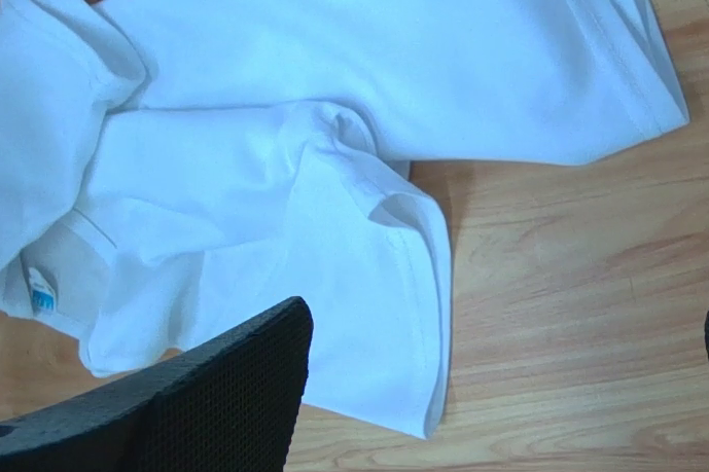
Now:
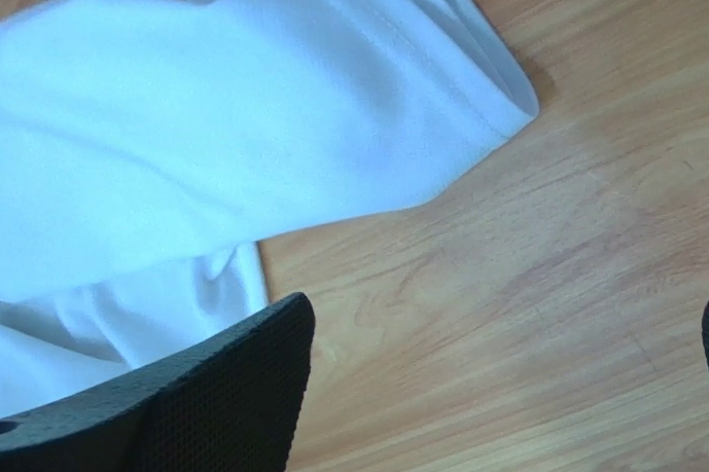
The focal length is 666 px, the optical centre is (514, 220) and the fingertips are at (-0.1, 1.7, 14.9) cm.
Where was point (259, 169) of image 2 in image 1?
[460, 102]
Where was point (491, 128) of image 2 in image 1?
[654, 119]
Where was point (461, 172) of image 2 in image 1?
[618, 148]
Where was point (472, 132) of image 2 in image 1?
[639, 118]
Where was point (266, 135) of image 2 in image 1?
[476, 78]
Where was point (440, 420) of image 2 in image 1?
[512, 362]
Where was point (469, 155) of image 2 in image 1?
[629, 136]
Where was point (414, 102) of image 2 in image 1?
[599, 85]
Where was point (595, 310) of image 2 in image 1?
[678, 292]
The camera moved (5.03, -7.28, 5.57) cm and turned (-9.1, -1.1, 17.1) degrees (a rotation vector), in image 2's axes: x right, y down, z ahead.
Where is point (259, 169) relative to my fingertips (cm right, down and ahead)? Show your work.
In image 1: (460, 102)
Lens distortion: small
Corrected for the turn = (460, 102) rotated by (9.1, 1.1, -17.1) degrees = (421, 11)
Disparity in x = 421 - 259 = 162 px
Pixels from centre = 421 - 514 = -93 px
Depth = (focal length * move right - pixels from centre * move ahead) / disparity = (666 * 5.03 - (-93) * 5.57) / 162 = (3349.98 - (-518.01)) / 162 = 3867.99 / 162 = 23.9 cm
Right of the camera = (x - centre x) * depth / focal length = (259 - 514) * 23.9 / 666 = -9.2 cm
Down from the camera = (y - centre y) * depth / focal length = (169 - 220) * 23.9 / 666 = -1.8 cm
Offset = (right, down, depth) - fingertips = (-9.2, -1.8, 23.9) - (-0.1, 1.7, 14.9) = (-9.1, -3.5, 9.0) cm
Between the fingers? no
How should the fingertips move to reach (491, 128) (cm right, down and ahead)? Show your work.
In image 1: (654, 119)
Lens distortion: small
Corrected for the turn = (654, 119) rotated by (9.1, 1.1, -17.1) degrees = (620, -33)
Disparity in y = -33 - 128 = -161 px
Pixels from centre = -33 - 220 = -253 px
Depth = (focal length * move down - pixels from centre * move ahead) / disparity = (666 * (-7.28) - (-253) * 5.57) / (-161) = (-4848.48 - (-1409.21)) / (-161) = -3439.27 / (-161) = 21.4 cm
Right of the camera = (x - centre x) * depth / focal length = (491 - 514) * 21.4 / 666 = -0.7 cm
Down from the camera = (y - centre y) * depth / focal length = (128 - 220) * 21.4 / 666 = -3.0 cm
Offset = (right, down, depth) - fingertips = (-0.7, -3.0, 21.4) - (-0.1, 1.7, 14.9) = (-0.6, -4.7, 6.5) cm
Between the fingers? no
